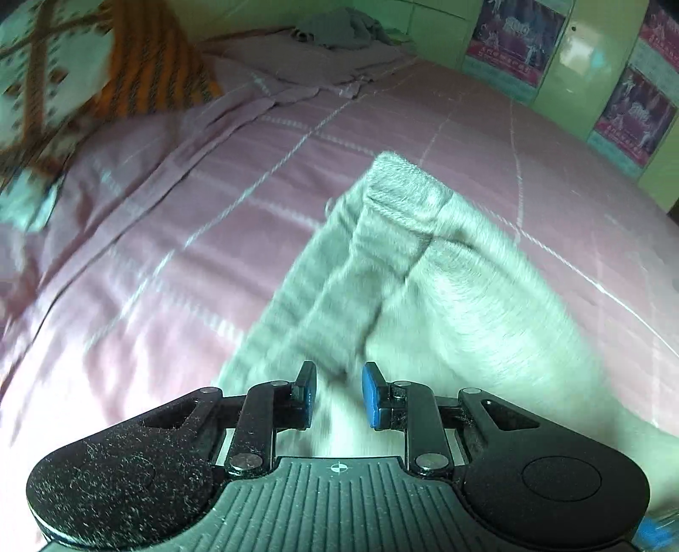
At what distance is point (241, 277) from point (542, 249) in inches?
13.69

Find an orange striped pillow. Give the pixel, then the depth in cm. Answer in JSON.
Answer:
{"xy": [148, 68], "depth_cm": 29.9}

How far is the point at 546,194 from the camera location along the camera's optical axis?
0.415 metres

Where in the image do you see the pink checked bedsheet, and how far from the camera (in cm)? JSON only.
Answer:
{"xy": [178, 271], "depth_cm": 25.3}

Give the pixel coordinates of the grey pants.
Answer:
(467, 297)

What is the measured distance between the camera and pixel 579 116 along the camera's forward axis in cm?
108.4

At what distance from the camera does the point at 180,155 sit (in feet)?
1.142

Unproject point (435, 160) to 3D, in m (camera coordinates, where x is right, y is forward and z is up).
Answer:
(0.135, 0.403, 0.180)

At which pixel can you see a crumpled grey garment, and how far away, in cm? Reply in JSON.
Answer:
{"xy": [339, 31], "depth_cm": 72.2}

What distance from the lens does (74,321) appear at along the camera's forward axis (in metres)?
0.202

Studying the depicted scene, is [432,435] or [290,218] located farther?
[290,218]

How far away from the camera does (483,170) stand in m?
0.413

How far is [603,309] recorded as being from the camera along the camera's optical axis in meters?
0.294

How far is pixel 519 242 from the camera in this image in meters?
0.333

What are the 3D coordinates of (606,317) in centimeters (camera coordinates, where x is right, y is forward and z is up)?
(33.4, 28.7, -3.5)

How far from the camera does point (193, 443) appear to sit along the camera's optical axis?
6.2cm

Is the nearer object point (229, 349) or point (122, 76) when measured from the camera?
point (229, 349)

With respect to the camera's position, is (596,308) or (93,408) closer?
(93,408)

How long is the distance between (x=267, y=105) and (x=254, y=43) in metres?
0.328

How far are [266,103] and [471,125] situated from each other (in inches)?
15.64

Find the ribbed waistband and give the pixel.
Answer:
[311,286]

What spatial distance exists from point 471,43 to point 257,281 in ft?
5.496
